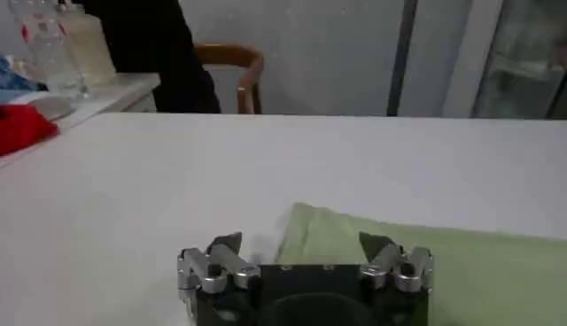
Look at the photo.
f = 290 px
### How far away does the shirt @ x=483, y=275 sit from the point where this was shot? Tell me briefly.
Looks like 0.214 m.

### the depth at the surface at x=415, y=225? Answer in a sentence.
I'd estimate 0.261 m.

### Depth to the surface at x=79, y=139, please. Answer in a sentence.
It's roughly 0.420 m from the lens.

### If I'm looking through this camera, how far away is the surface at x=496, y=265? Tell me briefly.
Estimated at 0.221 m.

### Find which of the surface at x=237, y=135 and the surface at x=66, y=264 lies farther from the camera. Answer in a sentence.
The surface at x=237, y=135 is further.

